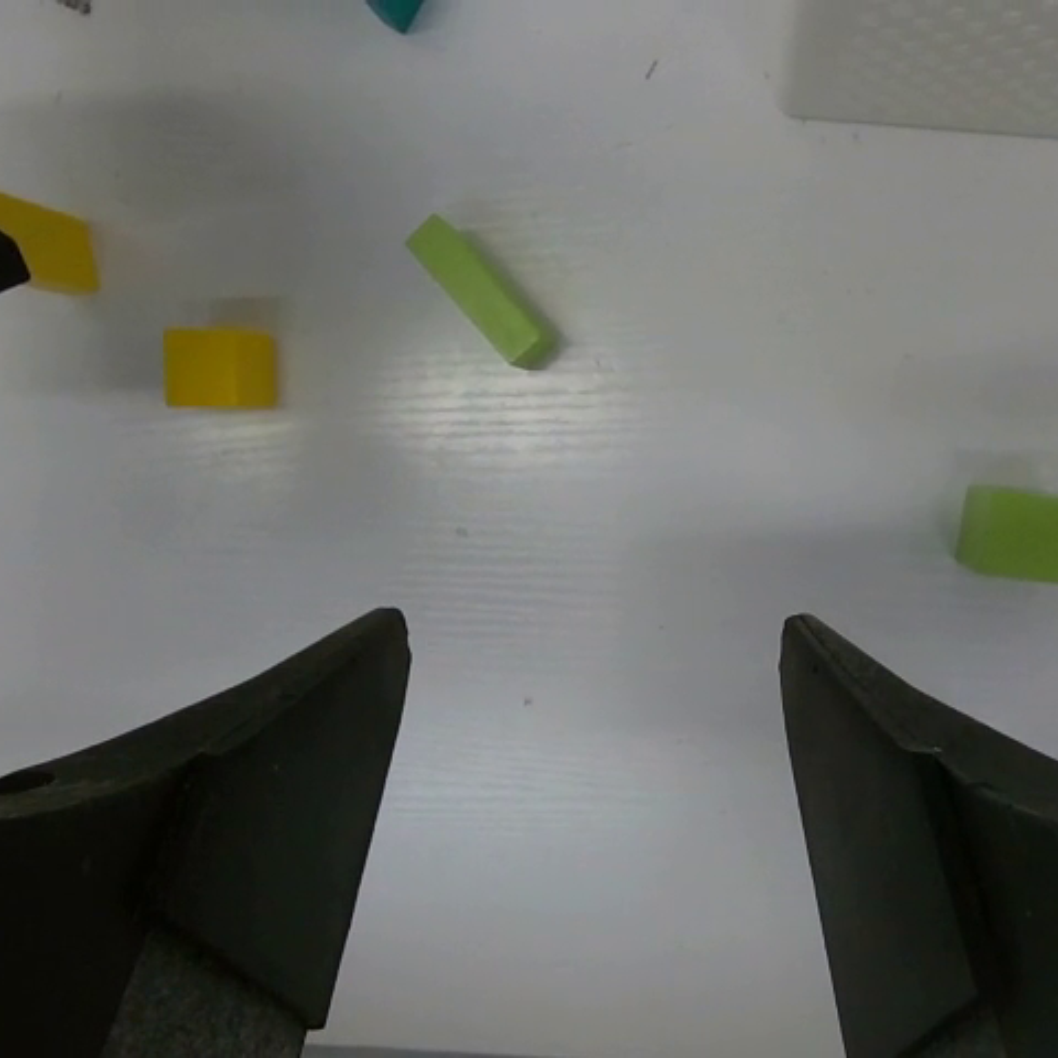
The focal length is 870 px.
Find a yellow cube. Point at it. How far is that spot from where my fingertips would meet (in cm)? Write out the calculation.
Where the fingertips would meet: pixel (589, 633), depth: about 14.9 cm
Yellow cube: pixel (219, 364), depth: about 27.2 cm
Ahead = object depth - fingertip depth = 27.2 - 14.9 = 12.3 cm
Right of the fingertips: about -12.2 cm
Down from the fingertips: about -6.9 cm
Total distance = sqrt(ahead^2 + right^2 + down^2) = sqrt(12.3^2 + (-12.2)^2 + (-6.9)^2) = 18.6 cm
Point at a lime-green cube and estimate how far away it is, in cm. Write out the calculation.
Position in the image: (1017, 534)
Edges: (1009, 579), (1024, 492)
Span in pixels = sqrt((1024 - 1009)^2 + (579 - 492)^2) = 88 px
Real span: about 2.6 cm
Depth = focal length * real span / span in pixels = 870 * 2.6 / 88 = 25.7 cm
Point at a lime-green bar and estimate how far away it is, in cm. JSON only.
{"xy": [444, 252], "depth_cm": 26.0}
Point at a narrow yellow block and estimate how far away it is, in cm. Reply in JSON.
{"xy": [54, 241], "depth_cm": 28.0}
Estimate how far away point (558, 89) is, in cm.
27.4
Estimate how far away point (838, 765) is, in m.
0.11
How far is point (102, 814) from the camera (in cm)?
6.5
